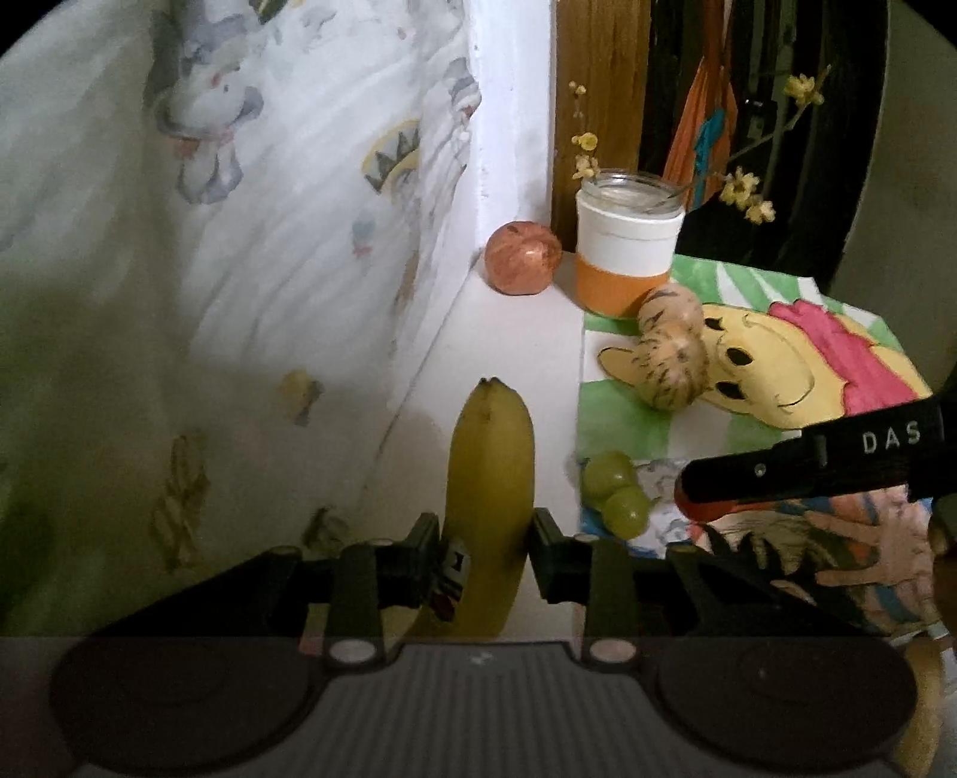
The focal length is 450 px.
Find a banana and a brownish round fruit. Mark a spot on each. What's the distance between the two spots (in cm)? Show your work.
Banana: at (490, 490), depth ≈ 13.3 cm
Brownish round fruit: at (523, 252), depth ≈ 32.8 cm
Gap in the image plane ≈ 15.1 cm
Depth gap = 32.8 - 13.3 = 19.5 cm
Distance = √(gap in the image plane² + depth gap²) = √(15.1² + 19.5²) = 24.7 cm
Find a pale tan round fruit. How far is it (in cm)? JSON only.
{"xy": [673, 301], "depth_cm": 28.2}
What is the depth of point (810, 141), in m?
1.32
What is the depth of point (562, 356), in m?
0.31
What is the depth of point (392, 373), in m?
0.17
